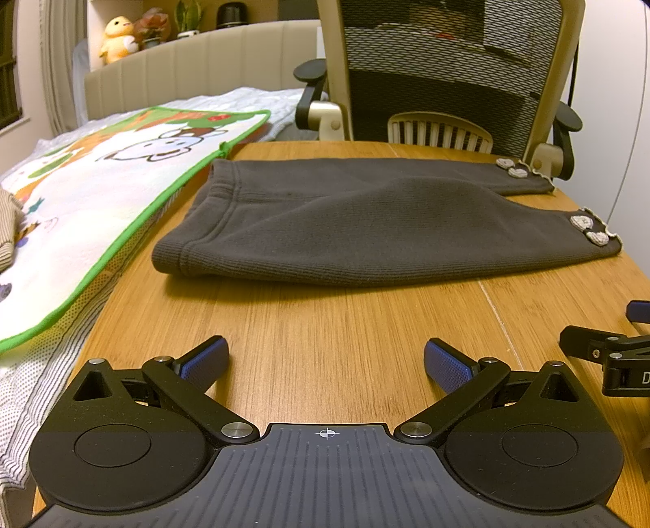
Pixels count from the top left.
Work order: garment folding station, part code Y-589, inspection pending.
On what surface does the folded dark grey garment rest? A wooden table
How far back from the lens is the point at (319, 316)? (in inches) I'd say 6.7 inches.
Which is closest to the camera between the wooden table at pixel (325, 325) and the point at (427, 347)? the point at (427, 347)
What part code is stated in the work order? Y-589
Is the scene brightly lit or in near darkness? Brightly lit
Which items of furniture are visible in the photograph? A bed, a mesh-backed chair and a wooden table are visible.
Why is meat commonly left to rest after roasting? Resting helps the meat retain its juices when it is carved.
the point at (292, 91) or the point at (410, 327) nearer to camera The nearer one is the point at (410, 327).
